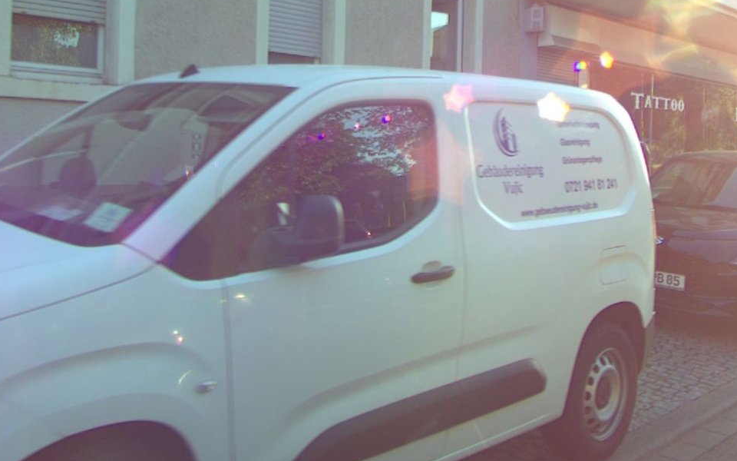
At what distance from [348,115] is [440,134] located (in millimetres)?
384

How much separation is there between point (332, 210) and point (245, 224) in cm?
85

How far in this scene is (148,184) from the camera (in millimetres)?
2450

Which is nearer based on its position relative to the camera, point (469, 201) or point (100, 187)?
point (100, 187)

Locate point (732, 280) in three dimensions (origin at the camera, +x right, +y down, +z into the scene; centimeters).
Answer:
(273, 34, 645)

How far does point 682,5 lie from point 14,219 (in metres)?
13.3

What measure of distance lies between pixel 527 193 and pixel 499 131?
0.99ft

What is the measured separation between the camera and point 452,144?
3.11m

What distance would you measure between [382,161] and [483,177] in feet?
1.39

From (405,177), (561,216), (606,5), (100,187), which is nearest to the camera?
(100,187)

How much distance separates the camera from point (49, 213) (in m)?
2.41

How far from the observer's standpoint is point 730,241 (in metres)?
6.57

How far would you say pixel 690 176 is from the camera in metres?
7.88

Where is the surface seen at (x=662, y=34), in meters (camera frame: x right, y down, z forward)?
(5.41, -3.56, 15.05)

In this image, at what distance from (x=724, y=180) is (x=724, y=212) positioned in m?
1.77

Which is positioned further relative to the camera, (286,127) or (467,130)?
(467,130)

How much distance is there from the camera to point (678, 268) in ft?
22.3

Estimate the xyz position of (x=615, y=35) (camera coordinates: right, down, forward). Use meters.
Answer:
(4.16, -3.24, 13.65)

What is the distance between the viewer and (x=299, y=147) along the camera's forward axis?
2.54m

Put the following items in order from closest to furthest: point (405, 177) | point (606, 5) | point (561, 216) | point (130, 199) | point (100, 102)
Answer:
point (130, 199)
point (405, 177)
point (100, 102)
point (561, 216)
point (606, 5)

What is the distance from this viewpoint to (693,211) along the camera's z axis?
23.1 feet

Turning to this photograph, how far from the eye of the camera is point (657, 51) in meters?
15.0

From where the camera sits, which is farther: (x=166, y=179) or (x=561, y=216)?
(x=561, y=216)
